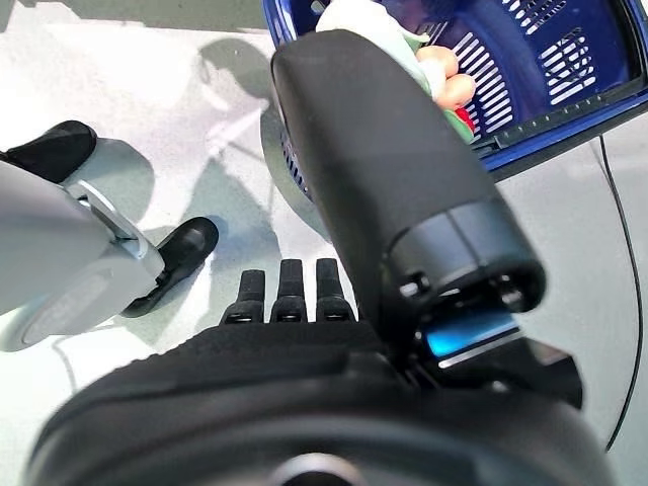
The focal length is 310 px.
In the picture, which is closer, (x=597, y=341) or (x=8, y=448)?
(x=8, y=448)

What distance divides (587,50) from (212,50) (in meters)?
0.592

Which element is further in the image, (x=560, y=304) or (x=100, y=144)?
(x=560, y=304)

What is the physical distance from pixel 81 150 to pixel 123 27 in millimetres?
240

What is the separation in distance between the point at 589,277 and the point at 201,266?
84.5 cm

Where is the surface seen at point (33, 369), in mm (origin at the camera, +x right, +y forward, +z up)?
(-408, 425, -185)

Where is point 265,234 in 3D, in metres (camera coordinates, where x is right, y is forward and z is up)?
(-0.101, 0.545, 0.007)

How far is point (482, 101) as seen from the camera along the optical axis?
553mm

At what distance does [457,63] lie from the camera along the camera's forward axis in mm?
538

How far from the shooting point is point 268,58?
598 millimetres

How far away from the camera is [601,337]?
0.692 m

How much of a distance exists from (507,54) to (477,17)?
78 mm

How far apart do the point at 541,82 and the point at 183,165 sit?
58.4 centimetres

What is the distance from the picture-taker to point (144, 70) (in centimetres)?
52.8

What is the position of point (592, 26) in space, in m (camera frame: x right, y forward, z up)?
(0.355, 0.396, 0.279)

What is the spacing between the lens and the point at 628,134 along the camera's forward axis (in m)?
0.815

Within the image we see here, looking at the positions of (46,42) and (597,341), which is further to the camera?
(597,341)

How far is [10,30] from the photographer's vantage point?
472mm

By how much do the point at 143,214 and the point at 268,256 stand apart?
0.699ft

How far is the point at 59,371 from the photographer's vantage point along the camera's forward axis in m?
0.435

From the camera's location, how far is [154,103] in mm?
524
